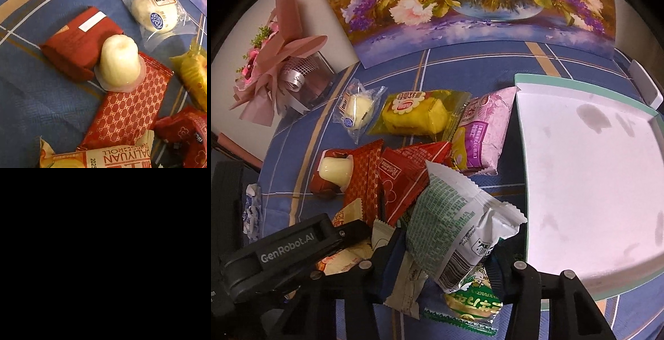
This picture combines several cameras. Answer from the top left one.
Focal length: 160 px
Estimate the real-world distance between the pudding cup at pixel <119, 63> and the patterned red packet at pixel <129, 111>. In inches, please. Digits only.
1.8
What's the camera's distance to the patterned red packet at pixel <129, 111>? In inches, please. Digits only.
5.4
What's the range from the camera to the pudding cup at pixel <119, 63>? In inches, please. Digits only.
4.6
